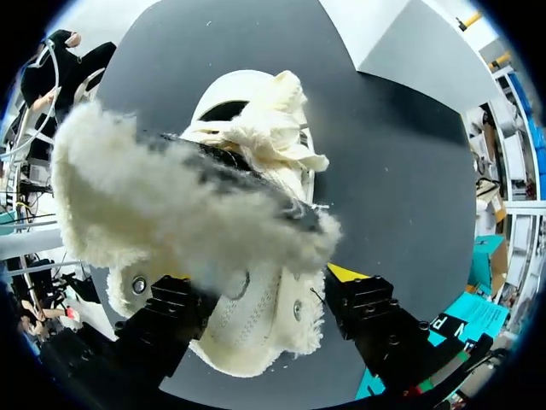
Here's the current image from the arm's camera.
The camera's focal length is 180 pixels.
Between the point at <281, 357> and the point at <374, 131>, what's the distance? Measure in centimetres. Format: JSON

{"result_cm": 27.4}

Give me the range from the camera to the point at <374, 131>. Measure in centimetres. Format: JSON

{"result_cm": 16.2}

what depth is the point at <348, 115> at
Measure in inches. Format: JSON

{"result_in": 6.3}

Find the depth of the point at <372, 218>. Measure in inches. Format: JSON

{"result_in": 6.3}

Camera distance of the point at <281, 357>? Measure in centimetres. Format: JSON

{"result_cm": 15.3}

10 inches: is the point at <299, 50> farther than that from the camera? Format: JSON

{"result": false}

